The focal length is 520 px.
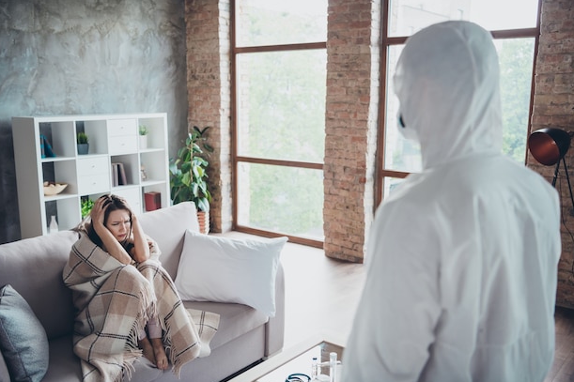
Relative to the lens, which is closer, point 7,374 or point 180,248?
point 7,374

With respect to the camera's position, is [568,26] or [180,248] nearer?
[180,248]

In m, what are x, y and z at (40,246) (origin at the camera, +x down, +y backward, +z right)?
(0.27, -2.51, -1.18)

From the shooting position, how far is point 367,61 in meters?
4.77

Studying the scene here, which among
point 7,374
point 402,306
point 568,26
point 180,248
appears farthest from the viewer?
point 568,26

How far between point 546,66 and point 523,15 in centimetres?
58

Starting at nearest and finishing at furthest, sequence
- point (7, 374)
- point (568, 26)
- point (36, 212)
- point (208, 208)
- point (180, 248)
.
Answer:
point (7, 374) < point (180, 248) < point (568, 26) < point (36, 212) < point (208, 208)

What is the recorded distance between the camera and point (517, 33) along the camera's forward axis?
4214 mm

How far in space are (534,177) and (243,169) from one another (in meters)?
5.15

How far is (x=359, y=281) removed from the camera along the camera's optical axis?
457 centimetres

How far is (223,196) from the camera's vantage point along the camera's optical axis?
20.4 ft

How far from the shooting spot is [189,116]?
20.8 feet

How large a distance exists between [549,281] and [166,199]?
4826 mm

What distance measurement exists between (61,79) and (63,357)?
3.53m

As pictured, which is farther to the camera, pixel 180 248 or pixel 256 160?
pixel 256 160

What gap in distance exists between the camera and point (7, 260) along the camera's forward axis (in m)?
2.34

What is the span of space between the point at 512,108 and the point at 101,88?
394 cm

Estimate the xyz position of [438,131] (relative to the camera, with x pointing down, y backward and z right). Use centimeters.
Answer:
(-13, -117, 34)

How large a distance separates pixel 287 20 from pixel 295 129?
3.86 ft

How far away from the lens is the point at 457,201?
1.08 meters

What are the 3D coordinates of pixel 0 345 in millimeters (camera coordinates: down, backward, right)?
(596, -2006, -1102)

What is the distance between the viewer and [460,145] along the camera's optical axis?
1.16 m

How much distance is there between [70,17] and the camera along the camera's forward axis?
5060 millimetres
